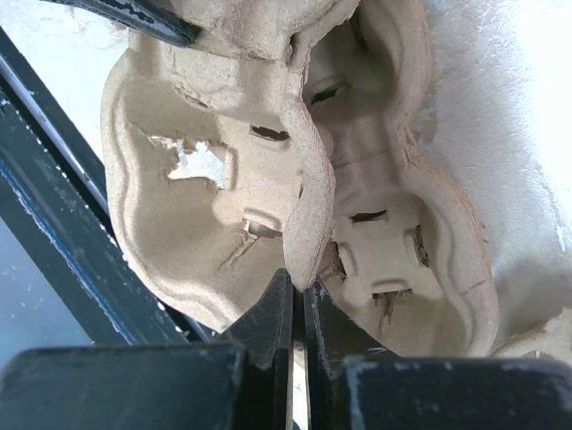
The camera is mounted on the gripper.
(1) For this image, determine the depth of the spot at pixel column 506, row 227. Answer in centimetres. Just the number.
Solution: 19.1
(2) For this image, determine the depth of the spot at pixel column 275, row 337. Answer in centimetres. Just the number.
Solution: 8.3
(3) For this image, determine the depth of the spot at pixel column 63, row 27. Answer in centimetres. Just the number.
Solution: 28.7
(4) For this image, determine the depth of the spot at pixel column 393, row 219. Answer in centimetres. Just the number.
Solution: 17.4
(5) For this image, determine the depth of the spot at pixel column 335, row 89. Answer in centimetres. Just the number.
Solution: 17.8
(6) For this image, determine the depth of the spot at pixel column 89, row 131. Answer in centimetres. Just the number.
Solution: 30.8
